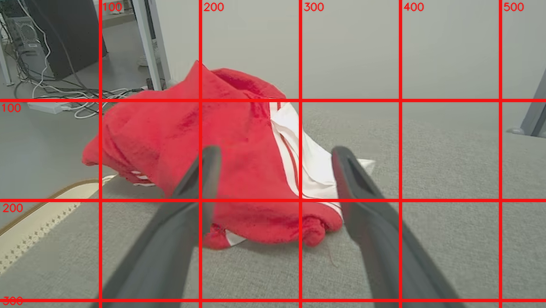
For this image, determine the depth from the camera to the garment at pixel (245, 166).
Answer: 25.4cm
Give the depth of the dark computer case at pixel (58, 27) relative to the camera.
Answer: 152.9cm
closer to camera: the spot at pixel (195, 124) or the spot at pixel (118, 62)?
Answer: the spot at pixel (195, 124)
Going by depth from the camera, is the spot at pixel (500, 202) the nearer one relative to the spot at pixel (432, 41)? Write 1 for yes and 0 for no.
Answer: 1
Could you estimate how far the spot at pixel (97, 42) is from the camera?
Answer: 181.4cm
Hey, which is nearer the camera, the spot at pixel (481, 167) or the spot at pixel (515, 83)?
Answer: the spot at pixel (481, 167)
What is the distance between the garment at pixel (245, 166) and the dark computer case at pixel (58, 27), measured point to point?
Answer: 184.4cm
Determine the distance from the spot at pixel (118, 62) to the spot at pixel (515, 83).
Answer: 200.5cm
